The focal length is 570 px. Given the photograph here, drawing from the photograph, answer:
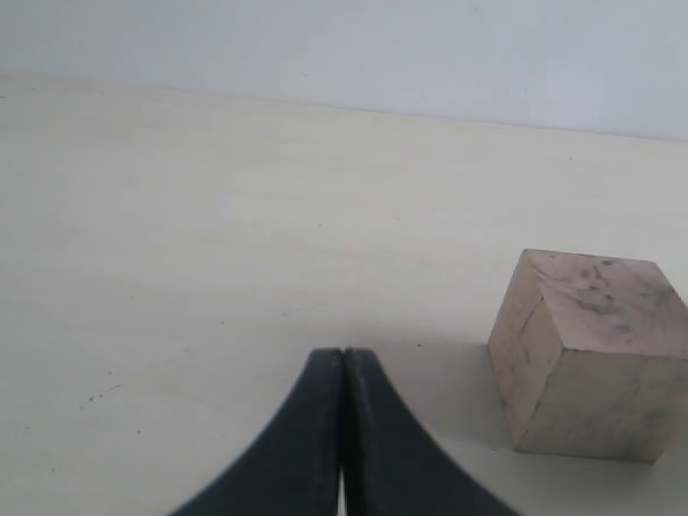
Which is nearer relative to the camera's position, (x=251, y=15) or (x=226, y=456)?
(x=226, y=456)

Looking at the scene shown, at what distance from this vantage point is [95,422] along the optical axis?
30.2 centimetres

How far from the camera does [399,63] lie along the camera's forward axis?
630 mm

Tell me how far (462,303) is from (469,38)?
0.348 meters

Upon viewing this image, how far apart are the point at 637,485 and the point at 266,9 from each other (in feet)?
1.776

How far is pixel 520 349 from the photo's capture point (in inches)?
12.00

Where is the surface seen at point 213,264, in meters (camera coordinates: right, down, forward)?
(-0.094, 0.004, 0.410)

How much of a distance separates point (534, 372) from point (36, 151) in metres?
0.466

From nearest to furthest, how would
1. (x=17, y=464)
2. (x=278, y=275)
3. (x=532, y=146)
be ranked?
(x=17, y=464) < (x=278, y=275) < (x=532, y=146)

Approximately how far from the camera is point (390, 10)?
596mm

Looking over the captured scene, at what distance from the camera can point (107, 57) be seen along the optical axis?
0.642 meters

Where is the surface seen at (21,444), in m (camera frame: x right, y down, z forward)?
(-0.161, 0.092, 0.288)

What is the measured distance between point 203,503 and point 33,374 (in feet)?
0.997

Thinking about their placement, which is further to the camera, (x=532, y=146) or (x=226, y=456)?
(x=532, y=146)

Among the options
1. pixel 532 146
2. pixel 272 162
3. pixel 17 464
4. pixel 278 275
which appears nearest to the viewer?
pixel 17 464

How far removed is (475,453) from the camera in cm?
30.0

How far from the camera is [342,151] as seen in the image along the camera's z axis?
573 millimetres

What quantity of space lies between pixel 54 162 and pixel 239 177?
0.161 meters

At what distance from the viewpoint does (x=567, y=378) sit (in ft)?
0.880

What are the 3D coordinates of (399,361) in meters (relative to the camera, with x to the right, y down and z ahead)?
(0.034, 0.062, 0.347)

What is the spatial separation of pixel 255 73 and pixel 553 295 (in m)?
0.472

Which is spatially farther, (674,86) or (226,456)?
(674,86)

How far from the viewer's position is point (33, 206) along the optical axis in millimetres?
448
